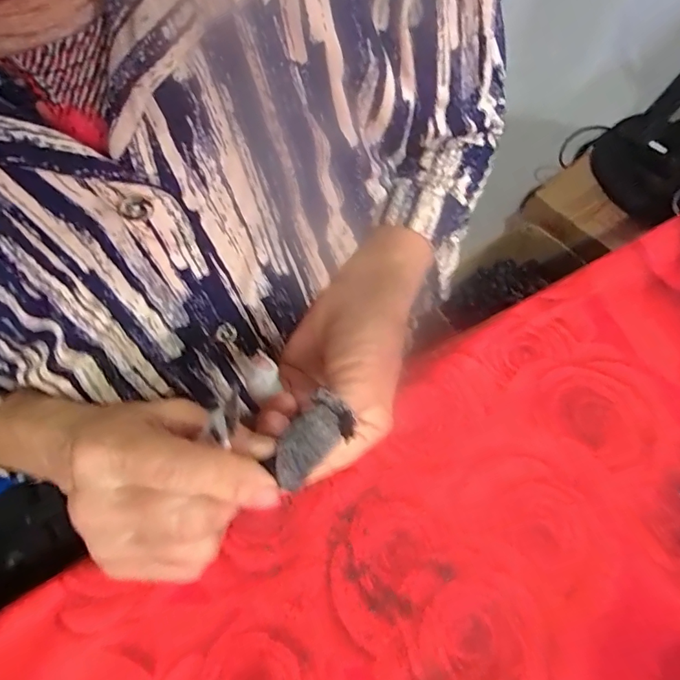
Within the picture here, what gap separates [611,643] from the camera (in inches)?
9.03

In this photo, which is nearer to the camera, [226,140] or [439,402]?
[226,140]

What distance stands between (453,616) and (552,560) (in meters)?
0.063

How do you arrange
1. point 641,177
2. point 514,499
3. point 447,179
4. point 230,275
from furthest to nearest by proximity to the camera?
point 641,177 → point 447,179 → point 514,499 → point 230,275

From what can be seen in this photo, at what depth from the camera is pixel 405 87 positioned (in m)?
0.237

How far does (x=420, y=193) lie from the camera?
0.932 ft

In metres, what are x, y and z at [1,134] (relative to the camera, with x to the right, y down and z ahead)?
(-0.105, -0.064, 0.139)

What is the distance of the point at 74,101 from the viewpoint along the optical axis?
146 mm

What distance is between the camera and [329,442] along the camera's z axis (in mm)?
209

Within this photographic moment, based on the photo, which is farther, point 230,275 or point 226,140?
point 230,275

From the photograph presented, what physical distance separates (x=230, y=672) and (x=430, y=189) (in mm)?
293

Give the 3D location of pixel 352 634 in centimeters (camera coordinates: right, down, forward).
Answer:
(0.7, 15.3, 23.2)

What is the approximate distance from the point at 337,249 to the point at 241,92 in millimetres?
99

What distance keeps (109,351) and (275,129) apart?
0.454 ft

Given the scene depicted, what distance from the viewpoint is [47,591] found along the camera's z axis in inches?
9.33

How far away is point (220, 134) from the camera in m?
0.182

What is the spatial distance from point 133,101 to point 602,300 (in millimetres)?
307

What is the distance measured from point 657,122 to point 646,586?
0.802 metres

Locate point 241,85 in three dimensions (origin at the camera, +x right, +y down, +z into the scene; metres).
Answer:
(-0.039, -0.100, 0.175)

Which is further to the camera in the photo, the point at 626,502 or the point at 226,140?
the point at 626,502

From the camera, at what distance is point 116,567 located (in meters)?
0.192

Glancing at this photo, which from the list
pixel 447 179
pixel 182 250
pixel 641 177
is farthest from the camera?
pixel 641 177

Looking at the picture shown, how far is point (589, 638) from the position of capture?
23.0 cm
